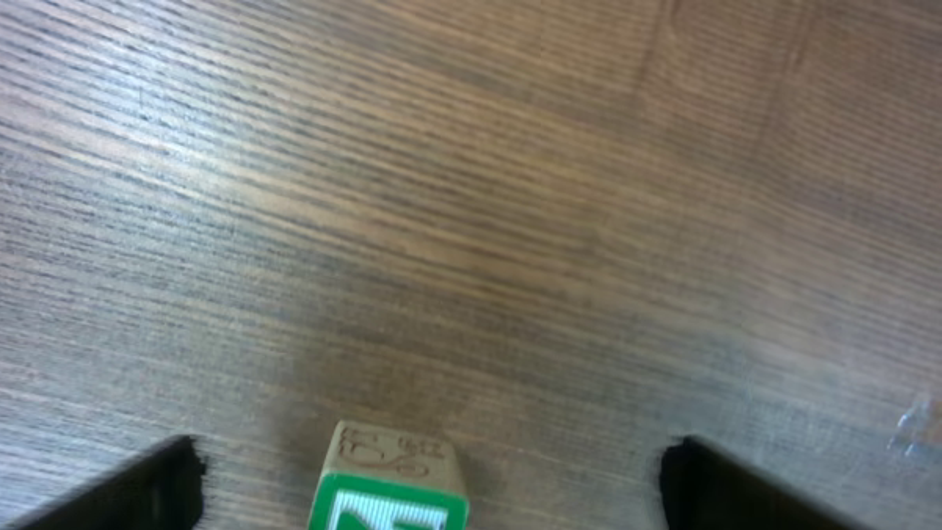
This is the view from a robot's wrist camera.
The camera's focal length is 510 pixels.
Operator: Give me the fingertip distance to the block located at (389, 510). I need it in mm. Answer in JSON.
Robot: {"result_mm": 13}
